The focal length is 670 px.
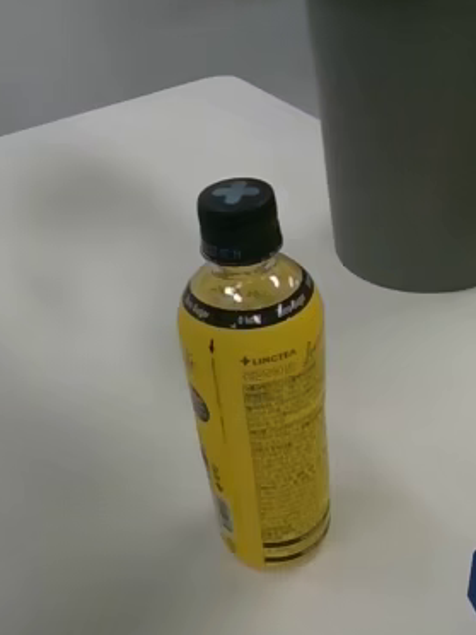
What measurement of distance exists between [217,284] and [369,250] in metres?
0.305

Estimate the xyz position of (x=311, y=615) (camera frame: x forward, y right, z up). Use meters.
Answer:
(0.330, 0.037, -0.152)

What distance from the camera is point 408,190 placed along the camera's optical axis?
491 mm

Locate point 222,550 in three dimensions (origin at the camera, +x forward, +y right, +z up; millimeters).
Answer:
(367, -9, -131)

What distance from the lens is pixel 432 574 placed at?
1.125ft

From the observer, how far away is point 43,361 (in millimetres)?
521

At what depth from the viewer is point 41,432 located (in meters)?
0.456

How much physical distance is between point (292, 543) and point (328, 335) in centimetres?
20.9

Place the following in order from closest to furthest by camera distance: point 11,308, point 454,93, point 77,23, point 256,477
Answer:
point 256,477
point 454,93
point 11,308
point 77,23

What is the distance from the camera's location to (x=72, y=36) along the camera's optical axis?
1706 mm

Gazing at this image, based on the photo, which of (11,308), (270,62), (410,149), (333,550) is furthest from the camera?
(270,62)

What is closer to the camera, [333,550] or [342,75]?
[333,550]

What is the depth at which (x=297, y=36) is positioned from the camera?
202.0 cm

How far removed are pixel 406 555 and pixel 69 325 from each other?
332 millimetres

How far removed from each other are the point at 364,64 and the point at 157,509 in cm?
31.1

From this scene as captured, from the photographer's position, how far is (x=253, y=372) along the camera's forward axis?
10.57 inches

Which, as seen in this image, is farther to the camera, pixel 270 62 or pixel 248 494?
pixel 270 62

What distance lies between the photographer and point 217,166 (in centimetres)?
78.1

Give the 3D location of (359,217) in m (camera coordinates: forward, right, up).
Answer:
(0.536, 0.094, 0.077)

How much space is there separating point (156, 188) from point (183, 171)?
0.044 meters

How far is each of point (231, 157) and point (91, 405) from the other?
0.415 m

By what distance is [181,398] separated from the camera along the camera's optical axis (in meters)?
0.475

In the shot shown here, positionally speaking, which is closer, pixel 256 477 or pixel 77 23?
pixel 256 477
